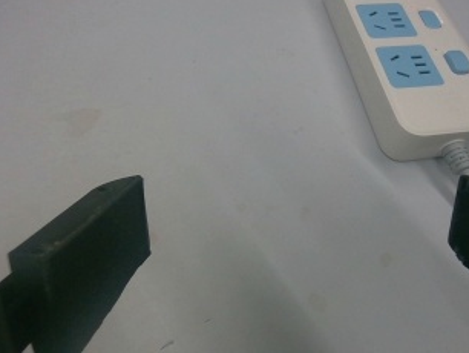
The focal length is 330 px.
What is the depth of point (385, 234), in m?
0.178
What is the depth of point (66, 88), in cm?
20.8
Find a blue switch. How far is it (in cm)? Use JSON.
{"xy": [455, 57], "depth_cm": 20.4}
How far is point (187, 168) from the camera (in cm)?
18.8
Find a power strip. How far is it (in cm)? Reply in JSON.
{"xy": [436, 106], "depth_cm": 18.7}
